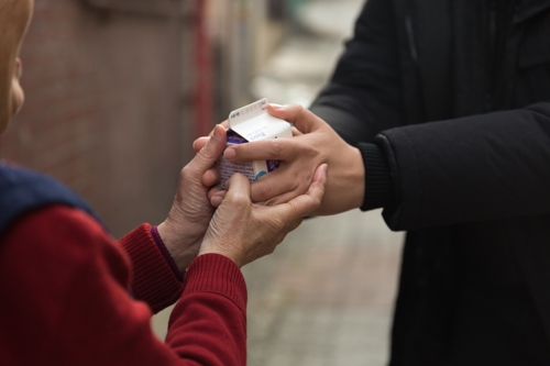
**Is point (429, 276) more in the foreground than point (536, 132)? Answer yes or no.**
No

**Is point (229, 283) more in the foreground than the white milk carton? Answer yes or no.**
Yes

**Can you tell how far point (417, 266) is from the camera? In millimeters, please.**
Approx. 1112 millimeters

